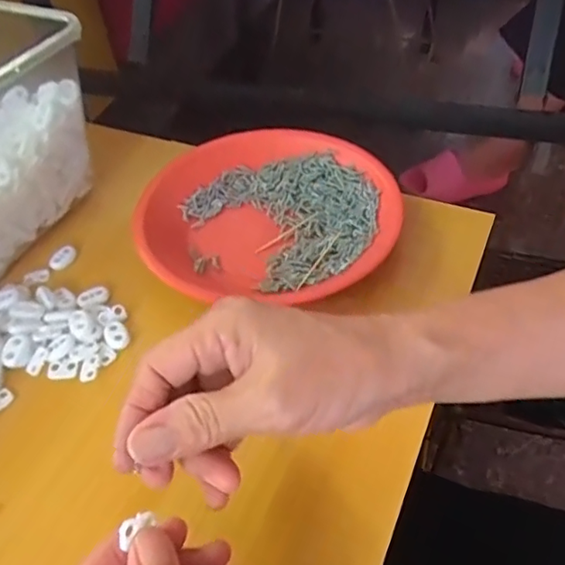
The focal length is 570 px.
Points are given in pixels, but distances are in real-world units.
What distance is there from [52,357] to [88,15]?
78.8cm

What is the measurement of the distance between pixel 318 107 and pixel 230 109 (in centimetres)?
118.3

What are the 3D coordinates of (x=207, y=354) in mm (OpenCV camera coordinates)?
(-33, 32, 254)

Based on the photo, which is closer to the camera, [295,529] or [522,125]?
[295,529]

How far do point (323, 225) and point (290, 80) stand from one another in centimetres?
154.6

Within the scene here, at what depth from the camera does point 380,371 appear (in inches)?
9.88

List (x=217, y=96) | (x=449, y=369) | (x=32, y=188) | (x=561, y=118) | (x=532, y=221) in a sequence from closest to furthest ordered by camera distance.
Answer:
(x=449, y=369) → (x=32, y=188) → (x=561, y=118) → (x=217, y=96) → (x=532, y=221)

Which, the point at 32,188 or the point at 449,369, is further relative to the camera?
the point at 32,188

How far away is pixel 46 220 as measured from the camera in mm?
443

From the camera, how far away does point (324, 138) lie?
0.480 metres

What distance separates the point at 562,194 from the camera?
1.199 m

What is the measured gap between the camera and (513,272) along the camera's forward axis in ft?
2.166

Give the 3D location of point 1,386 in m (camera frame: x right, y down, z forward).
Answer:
(-0.177, 0.065, 0.361)

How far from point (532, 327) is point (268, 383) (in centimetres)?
13.4

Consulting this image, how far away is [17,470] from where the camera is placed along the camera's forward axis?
0.328m

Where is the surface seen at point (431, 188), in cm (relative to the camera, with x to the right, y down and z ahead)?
(33.2, -21.0, 128.2)

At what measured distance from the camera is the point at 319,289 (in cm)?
38.6

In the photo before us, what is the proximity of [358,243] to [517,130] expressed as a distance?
1.109 feet

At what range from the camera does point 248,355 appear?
9.84 inches

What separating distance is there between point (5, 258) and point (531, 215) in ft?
3.365

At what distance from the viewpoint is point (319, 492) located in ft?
0.996

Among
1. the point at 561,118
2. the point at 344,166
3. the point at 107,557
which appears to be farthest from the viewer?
the point at 561,118

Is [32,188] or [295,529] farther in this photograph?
[32,188]
